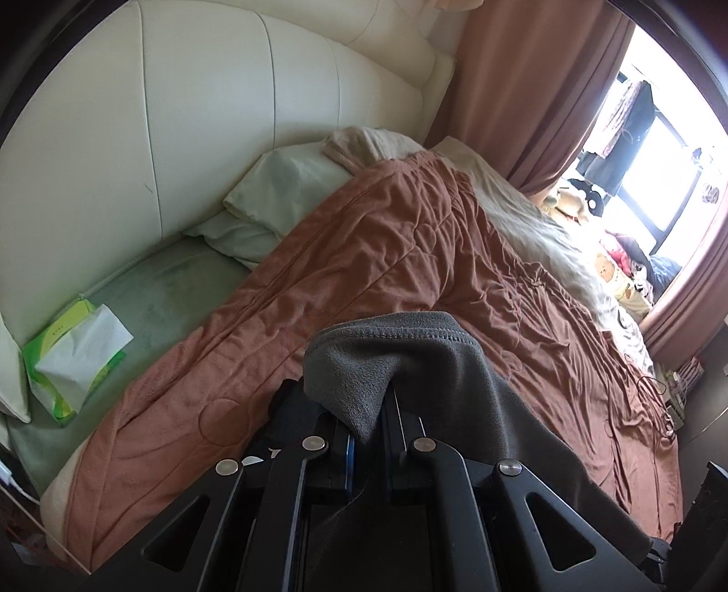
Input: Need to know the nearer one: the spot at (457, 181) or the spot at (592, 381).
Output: The spot at (592, 381) is nearer.
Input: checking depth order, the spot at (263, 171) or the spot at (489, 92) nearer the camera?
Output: The nearer one is the spot at (263, 171).
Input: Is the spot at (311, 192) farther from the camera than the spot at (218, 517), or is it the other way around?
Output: The spot at (311, 192), I'd say.
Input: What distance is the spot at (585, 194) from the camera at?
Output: It's about 1.410 meters away.
